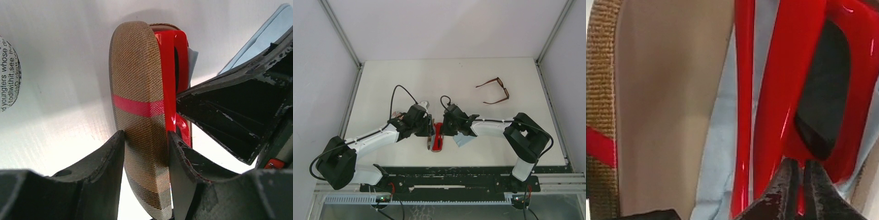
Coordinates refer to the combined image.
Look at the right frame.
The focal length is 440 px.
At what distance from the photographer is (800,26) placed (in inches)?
4.63

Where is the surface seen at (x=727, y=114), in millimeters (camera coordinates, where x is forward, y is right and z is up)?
(160, -1, -1)

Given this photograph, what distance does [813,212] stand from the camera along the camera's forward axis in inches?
3.73

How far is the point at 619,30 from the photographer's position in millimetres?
114

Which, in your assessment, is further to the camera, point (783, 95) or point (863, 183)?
point (863, 183)

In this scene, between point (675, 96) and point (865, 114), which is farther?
point (675, 96)

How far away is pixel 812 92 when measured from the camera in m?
0.135

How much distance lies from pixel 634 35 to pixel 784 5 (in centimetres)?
4.0

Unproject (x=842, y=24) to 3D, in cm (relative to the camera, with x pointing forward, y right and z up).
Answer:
(11.4, 2.9, 2.3)

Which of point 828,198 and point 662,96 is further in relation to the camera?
point 662,96

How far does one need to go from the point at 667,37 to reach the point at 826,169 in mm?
61

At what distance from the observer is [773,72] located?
127 mm

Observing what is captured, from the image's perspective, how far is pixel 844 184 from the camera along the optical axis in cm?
13.3

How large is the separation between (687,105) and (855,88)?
58 millimetres

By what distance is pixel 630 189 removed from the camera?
0.135 meters

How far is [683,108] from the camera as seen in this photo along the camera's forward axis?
150mm
